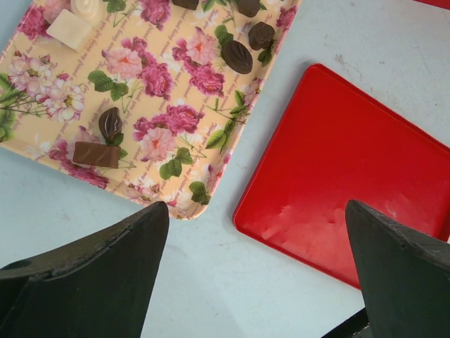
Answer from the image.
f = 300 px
In the camera image, does the brown bar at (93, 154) fail to be on the gripper's right?
Yes.

If the flower-print tray at (148, 68) swapped spots with whatever lies at the centre of the frame, would the centre item head left or right?
Left.

Which side of the image centre has room free of the brown bar, left or right?
Right.

